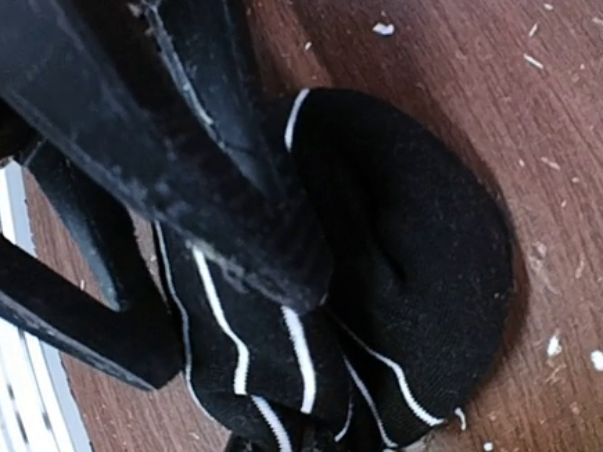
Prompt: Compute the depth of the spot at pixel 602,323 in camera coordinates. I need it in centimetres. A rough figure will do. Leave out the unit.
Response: 8

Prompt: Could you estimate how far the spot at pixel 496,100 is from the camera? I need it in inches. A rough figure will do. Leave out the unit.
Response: 3

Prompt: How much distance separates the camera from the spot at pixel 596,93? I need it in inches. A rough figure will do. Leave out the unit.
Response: 3

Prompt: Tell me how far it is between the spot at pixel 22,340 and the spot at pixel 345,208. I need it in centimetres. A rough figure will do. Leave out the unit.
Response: 16

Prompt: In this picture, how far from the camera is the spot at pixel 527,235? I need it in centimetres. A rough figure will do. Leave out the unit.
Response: 8

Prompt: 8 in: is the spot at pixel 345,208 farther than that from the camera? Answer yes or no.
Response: no

